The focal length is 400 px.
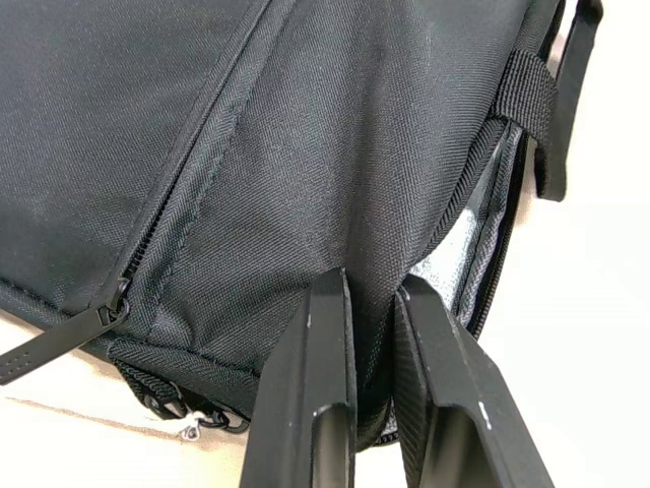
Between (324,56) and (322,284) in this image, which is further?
(324,56)

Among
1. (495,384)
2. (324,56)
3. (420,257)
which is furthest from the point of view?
(324,56)

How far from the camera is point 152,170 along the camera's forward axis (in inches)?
4.56

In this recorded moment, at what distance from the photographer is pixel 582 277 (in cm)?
14.1

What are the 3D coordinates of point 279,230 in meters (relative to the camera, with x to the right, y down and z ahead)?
(-0.012, -0.003, 0.103)

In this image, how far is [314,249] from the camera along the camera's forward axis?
9.9 cm

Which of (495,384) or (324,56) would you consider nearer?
(495,384)

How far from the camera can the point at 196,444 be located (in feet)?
0.375

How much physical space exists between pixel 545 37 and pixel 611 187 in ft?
0.230

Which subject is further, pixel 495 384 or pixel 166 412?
pixel 166 412

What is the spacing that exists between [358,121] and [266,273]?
0.159ft

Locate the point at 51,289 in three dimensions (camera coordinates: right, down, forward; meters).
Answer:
(-0.080, 0.013, 0.115)

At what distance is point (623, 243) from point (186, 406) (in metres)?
0.160

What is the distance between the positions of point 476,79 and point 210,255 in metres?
0.086

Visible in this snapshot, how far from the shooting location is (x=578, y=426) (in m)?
0.116

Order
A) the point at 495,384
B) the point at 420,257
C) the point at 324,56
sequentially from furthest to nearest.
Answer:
1. the point at 324,56
2. the point at 420,257
3. the point at 495,384

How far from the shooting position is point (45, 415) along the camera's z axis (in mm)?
122

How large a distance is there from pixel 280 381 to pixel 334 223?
0.160 ft

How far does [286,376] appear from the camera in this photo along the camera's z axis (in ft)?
0.208

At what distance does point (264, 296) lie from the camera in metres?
0.099

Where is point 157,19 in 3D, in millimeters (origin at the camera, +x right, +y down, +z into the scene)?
(-58, -77, 136)

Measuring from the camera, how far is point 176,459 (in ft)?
0.380

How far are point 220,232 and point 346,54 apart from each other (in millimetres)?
65
